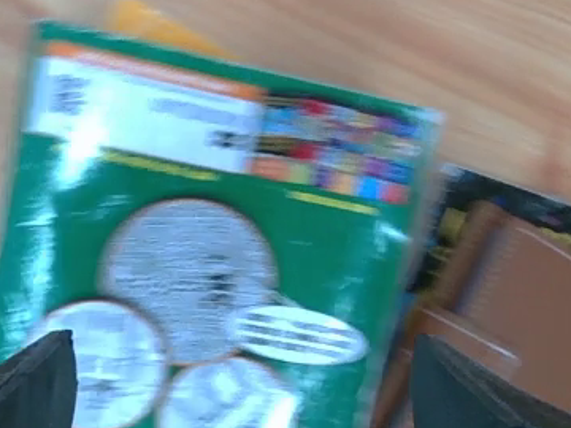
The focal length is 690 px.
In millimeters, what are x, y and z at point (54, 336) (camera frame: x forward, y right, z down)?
(132, -46, 24)

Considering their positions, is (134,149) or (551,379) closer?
(134,149)

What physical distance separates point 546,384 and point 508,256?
0.051 m

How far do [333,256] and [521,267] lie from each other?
0.069 m

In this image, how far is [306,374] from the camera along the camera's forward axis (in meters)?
0.228

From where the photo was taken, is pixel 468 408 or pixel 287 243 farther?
pixel 287 243

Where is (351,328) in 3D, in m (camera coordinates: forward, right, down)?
(0.230, 0.022, 0.039)

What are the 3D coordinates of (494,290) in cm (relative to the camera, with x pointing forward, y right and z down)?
(24.2, 7.3, 2.7)

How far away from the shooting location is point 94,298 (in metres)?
0.216

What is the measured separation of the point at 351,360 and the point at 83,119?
11.7 cm

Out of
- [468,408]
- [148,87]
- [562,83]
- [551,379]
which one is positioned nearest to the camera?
[468,408]

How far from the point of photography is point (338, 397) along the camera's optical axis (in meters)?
0.230

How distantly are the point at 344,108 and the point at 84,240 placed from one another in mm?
93

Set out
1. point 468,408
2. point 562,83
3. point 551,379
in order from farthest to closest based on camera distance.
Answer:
1. point 562,83
2. point 551,379
3. point 468,408

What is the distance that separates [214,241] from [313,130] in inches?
1.88

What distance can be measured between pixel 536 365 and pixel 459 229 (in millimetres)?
57

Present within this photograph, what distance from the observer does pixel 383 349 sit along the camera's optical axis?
0.234 m

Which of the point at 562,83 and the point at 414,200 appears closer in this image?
the point at 414,200

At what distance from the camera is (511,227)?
0.805 ft

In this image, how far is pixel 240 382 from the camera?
0.225 metres

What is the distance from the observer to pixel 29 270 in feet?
0.695

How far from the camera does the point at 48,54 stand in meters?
0.210

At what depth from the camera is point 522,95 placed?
0.282m
